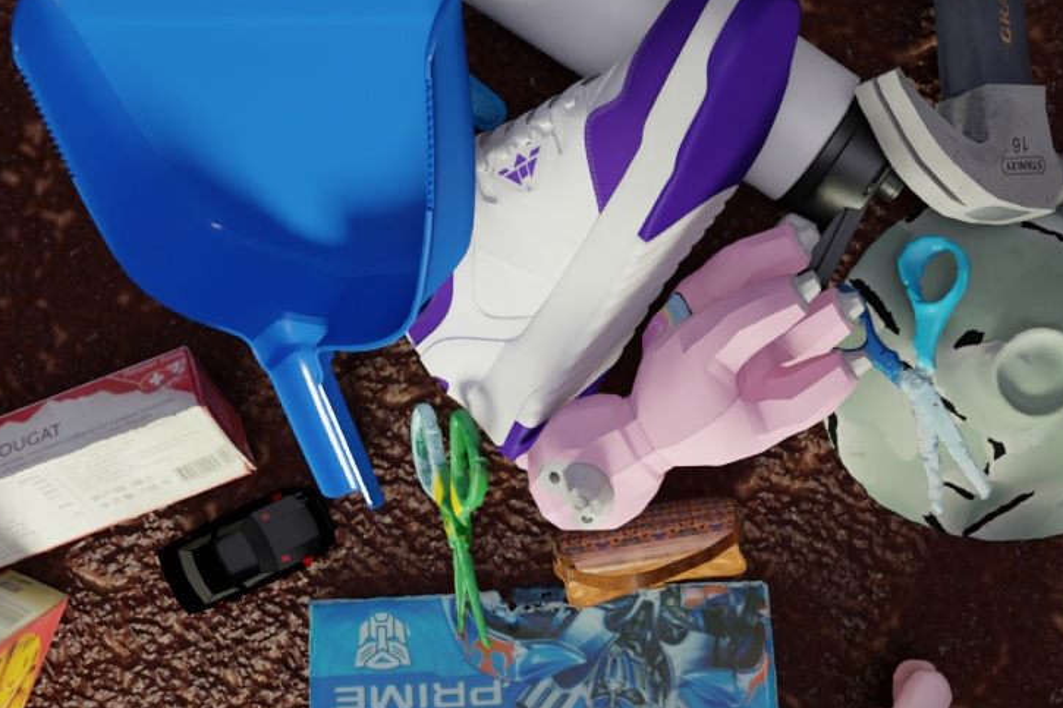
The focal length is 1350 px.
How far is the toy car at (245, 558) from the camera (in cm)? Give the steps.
Opposite edges: (169, 586), (327, 510)
Actual span parallel to the image plane ≈ 8.9 cm
Span in the image = √((327 − 169)² + (586 − 510)²) = 175 px
Depth = focal length × actual span ÷ span in the image = 1350 × 8.9 ÷ 175 = 68.7 cm
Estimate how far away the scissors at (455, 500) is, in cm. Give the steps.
Opposite edges: (429, 404), (489, 647)
Actual span parallel to the image plane ≈ 12.3 cm
Span in the image = √((489 − 429)² + (647 − 404)²) = 250 px
Depth = focal length × actual span ÷ span in the image = 1350 × 12.3 ÷ 250 = 66.4 cm
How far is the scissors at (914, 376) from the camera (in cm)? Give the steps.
Opposite edges: (909, 242), (934, 515)
Actual span parallel to the image plane ≈ 12.5 cm
Span in the image = √((934 − 909)² + (515 − 242)²) = 274 px
Depth = focal length × actual span ÷ span in the image = 1350 × 12.5 ÷ 274 = 61.6 cm
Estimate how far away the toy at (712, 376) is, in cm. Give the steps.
Opposite edges: (554, 526), (817, 281)
Actual span parallel to the image plane ≈ 16.0 cm
Span in the image = √((817 − 554)² + (526 − 281)²) = 359 px
Depth = focal length × actual span ÷ span in the image = 1350 × 16.0 ÷ 359 = 60.2 cm
